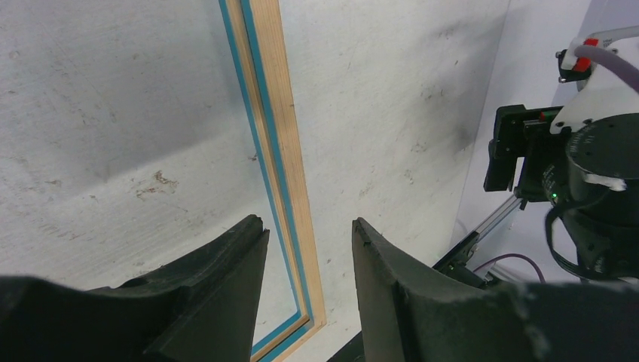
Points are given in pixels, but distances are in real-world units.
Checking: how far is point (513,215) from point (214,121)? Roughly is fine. around 75 cm
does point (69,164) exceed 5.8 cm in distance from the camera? yes
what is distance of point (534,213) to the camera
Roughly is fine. around 71 cm
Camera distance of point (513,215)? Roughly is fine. around 73 cm
